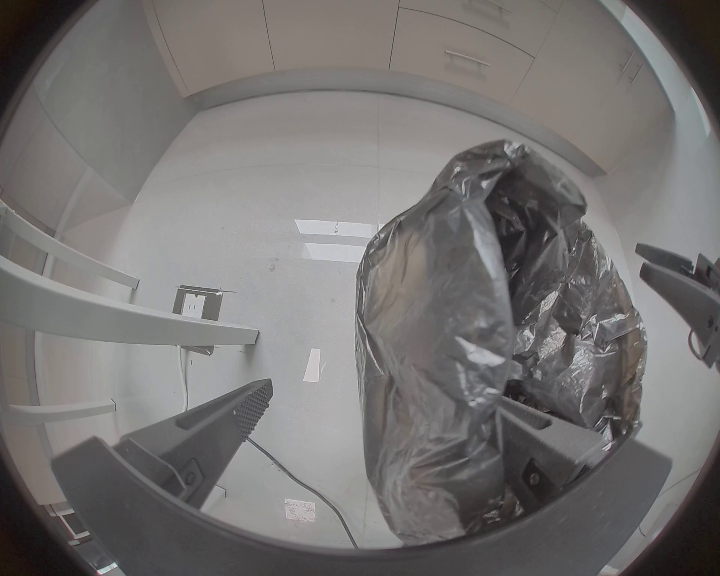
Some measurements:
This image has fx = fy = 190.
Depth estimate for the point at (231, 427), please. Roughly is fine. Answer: 2 inches
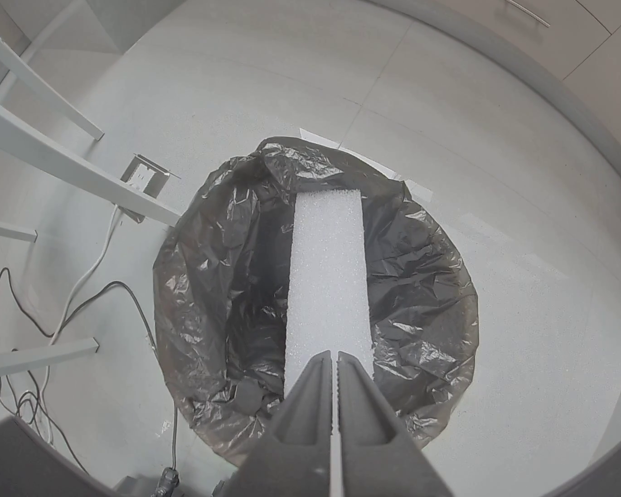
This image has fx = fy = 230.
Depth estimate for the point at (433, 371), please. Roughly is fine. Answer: 6 inches
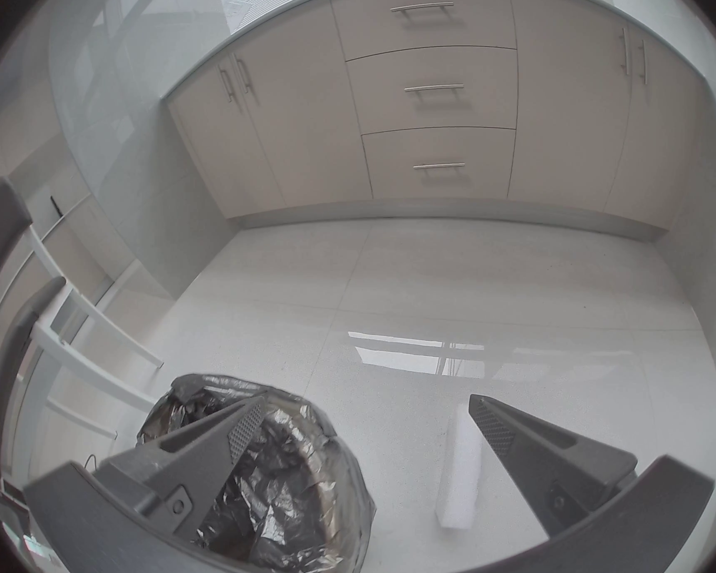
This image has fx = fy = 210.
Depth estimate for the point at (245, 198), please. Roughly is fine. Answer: 35 inches
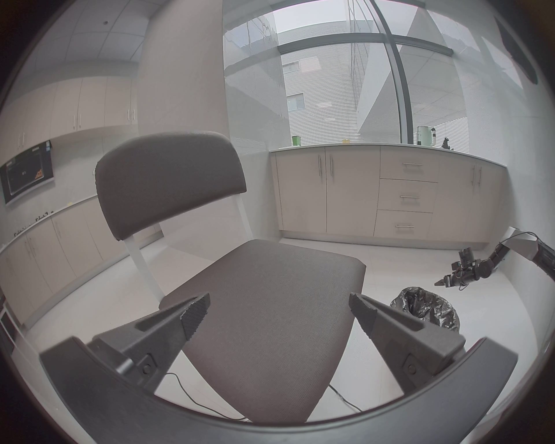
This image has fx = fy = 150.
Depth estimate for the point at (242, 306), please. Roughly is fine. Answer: 10 inches
